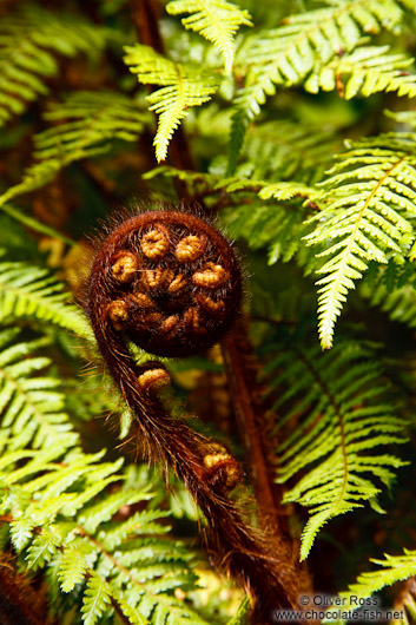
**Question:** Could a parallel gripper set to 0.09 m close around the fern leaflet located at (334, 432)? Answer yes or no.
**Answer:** yes

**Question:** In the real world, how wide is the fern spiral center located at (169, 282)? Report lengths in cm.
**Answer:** 7.1 cm

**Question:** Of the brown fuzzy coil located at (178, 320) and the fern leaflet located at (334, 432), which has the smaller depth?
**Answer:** the brown fuzzy coil

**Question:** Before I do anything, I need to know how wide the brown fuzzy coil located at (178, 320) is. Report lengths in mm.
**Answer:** 66 mm

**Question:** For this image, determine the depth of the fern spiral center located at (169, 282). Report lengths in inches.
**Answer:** 16.1 in

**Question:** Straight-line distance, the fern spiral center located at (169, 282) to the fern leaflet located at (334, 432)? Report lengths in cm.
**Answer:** 14.4 cm

